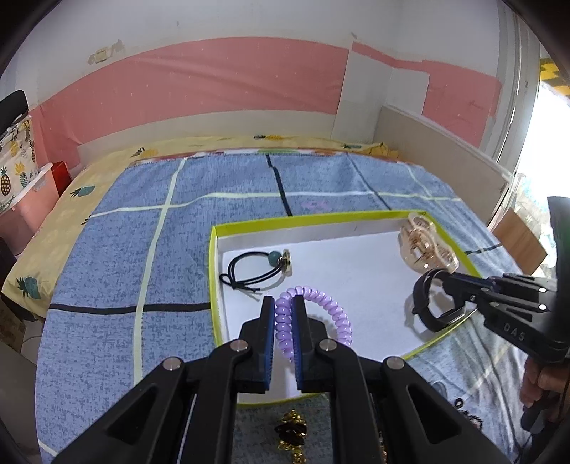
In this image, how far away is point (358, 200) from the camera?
313 millimetres

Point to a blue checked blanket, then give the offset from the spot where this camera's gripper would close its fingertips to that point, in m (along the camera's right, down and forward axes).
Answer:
(143,222), offset (-0.173, -0.064, 0.102)

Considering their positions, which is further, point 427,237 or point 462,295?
point 427,237

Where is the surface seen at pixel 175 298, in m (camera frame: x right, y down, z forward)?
(-0.090, 0.045, 0.167)

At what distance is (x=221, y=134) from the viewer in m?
1.14

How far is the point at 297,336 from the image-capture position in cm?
8.4

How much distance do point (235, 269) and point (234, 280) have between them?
0.54 inches

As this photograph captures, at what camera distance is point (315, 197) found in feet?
0.98

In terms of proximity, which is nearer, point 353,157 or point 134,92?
point 353,157

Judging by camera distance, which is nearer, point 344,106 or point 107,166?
point 107,166

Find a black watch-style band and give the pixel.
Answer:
(426, 303)

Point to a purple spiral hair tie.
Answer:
(331,309)

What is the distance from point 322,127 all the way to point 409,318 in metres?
1.33

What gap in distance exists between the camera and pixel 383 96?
1079mm

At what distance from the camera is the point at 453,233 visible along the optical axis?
11.26 inches

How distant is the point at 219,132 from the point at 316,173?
1.05 metres

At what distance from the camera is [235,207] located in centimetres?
26.6

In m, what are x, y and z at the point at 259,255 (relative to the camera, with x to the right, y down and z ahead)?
(-0.022, 0.009, 0.210)

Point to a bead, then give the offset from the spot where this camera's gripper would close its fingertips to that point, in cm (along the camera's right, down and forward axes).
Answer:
[249, 271], offset (-2.9, -1.1, 6.5)

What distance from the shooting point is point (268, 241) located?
21.6 cm

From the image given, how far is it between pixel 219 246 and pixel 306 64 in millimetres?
1257
